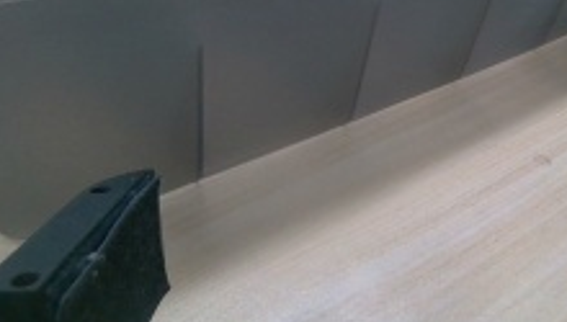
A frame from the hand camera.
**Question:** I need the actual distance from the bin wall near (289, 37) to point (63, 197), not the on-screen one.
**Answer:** 71mm

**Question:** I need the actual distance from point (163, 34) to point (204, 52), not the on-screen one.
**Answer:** 13mm

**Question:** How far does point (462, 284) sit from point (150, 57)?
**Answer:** 102mm

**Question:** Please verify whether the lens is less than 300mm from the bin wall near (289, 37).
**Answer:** Yes

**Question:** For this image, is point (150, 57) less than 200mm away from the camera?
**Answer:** Yes

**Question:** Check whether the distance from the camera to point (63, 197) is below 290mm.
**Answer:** Yes

